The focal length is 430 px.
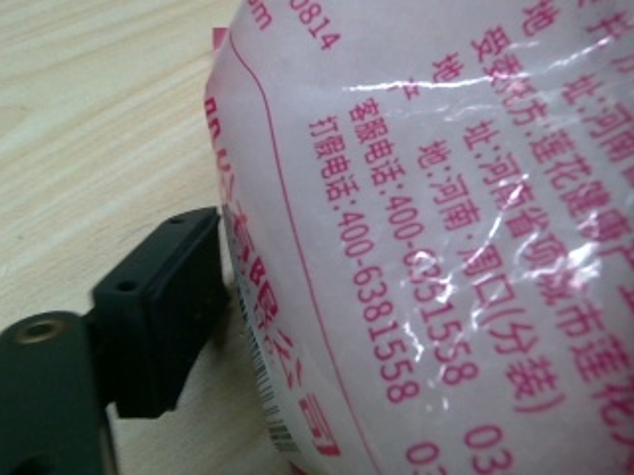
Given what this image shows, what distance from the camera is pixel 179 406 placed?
9.2 cm

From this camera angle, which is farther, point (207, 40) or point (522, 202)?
point (207, 40)

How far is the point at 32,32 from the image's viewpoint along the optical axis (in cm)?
14.8

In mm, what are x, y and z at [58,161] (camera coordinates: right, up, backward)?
(-72, 21, -123)

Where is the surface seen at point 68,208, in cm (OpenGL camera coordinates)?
(-6.5, 0.8, -11.6)

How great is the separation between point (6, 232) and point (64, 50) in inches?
2.63

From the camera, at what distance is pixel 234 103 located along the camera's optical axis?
6.6 cm

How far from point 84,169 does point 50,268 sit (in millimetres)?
29

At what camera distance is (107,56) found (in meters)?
0.14

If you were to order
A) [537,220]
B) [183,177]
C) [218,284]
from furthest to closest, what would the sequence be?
[183,177] > [218,284] > [537,220]

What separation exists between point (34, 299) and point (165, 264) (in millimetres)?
54

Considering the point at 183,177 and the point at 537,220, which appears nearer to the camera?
the point at 537,220

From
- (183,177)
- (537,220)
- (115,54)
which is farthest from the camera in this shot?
(115,54)

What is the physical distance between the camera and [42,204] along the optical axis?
0.382ft

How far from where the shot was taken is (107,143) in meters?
0.12

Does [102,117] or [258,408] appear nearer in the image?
[258,408]

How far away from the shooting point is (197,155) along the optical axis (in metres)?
0.12

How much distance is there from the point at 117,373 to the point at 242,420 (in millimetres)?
34

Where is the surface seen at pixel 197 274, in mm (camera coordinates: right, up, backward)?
(-21, -7, -79)

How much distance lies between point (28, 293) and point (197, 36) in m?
0.09

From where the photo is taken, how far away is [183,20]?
0.15 metres

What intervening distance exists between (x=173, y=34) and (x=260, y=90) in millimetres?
101

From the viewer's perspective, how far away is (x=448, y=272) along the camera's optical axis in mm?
45
